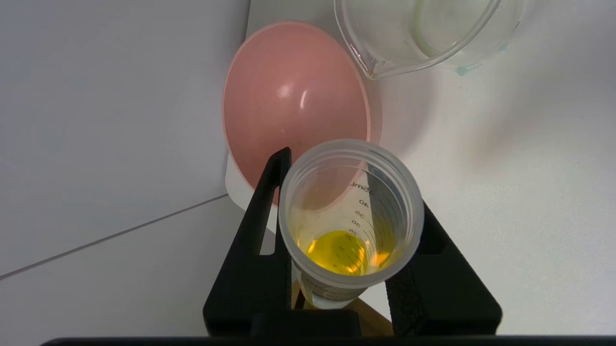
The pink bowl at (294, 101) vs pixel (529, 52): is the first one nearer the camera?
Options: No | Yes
No
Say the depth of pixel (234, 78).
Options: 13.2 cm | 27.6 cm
27.6 cm
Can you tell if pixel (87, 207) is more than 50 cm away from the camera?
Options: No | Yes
No
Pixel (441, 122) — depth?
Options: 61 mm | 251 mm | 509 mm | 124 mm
251 mm
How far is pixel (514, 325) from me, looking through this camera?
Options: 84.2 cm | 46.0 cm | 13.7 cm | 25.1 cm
25.1 cm
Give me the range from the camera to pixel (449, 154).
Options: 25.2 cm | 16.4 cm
25.2 cm
